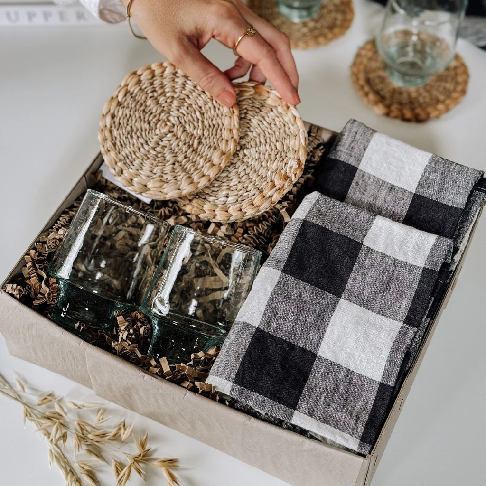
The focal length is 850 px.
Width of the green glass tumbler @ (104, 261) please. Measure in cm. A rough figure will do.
My estimate is 6 centimeters.
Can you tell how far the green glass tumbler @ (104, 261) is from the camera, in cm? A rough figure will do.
55 centimeters from the camera.
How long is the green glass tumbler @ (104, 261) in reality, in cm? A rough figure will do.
I make the green glass tumbler @ (104, 261) about 9 centimeters.
